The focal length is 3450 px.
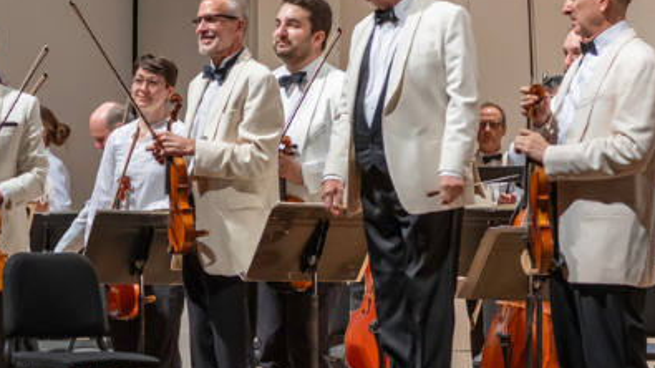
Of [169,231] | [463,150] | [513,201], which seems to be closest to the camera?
[463,150]

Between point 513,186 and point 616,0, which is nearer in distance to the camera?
point 616,0

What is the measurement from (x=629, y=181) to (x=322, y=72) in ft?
14.5

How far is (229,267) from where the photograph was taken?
39.1 ft

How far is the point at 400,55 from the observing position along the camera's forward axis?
31.9 feet

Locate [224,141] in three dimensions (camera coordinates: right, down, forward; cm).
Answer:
(-36, -15, 1228)

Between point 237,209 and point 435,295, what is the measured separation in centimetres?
259

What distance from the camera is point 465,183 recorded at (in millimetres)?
9360

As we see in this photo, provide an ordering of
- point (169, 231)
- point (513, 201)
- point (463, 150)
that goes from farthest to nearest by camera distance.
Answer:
1. point (513, 201)
2. point (169, 231)
3. point (463, 150)

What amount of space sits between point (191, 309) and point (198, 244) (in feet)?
1.21

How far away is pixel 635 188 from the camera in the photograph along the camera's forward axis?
9227 millimetres

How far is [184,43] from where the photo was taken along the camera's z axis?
60.9 ft

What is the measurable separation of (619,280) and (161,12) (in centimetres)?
996

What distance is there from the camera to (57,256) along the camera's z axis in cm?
1227

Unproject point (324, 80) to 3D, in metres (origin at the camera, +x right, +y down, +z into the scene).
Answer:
(-0.01, -0.40, 13.49)

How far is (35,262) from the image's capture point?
477 inches

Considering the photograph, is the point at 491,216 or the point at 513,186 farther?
the point at 513,186

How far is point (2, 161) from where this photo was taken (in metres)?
12.6

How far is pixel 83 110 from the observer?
18994 millimetres

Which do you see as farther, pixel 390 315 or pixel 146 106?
pixel 146 106

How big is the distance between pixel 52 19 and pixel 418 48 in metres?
9.47

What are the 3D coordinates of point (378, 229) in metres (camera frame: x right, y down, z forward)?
(0.15, 0.13, 9.81)

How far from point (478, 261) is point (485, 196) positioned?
4131 mm
